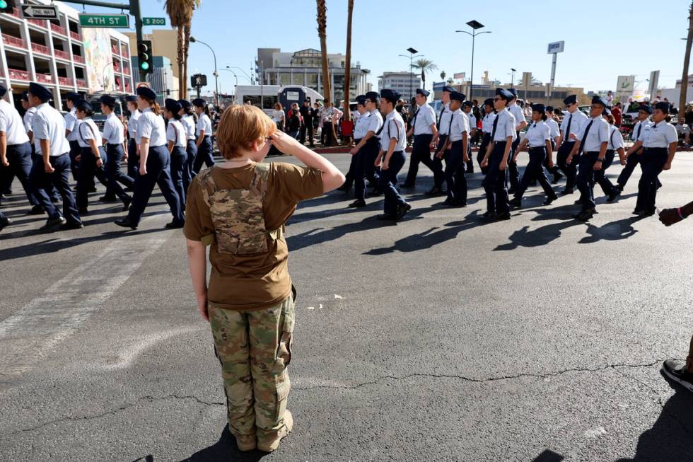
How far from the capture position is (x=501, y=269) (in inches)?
213

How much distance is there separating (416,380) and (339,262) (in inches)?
105

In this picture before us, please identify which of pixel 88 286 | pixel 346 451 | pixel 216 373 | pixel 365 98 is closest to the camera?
pixel 346 451

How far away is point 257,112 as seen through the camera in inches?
84.7

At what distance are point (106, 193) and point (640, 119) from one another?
10.9 meters

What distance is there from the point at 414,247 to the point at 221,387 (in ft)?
12.3

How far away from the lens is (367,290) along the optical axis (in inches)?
189

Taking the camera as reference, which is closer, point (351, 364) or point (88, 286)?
point (351, 364)

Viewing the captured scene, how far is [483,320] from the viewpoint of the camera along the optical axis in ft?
13.4

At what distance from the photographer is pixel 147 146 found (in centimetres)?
664

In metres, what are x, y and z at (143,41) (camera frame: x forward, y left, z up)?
(14.30, 6.16, 5.76)

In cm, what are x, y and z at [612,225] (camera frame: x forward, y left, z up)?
(750, -424, 9)

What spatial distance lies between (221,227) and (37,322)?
9.57 feet

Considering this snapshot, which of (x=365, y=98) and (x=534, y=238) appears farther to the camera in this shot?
(x=365, y=98)

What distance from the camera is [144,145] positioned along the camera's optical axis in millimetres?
6574

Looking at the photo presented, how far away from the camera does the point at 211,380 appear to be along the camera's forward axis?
3.15 metres

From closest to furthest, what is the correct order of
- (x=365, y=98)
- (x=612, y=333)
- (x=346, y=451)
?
(x=346, y=451), (x=612, y=333), (x=365, y=98)

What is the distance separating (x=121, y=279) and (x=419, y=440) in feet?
12.7

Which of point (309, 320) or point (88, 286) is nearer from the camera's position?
point (309, 320)

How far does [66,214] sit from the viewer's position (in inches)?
282

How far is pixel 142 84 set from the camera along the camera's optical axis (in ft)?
23.7

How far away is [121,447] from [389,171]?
5861 millimetres

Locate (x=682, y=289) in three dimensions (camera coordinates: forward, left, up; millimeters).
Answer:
(4785, -3412, -597)
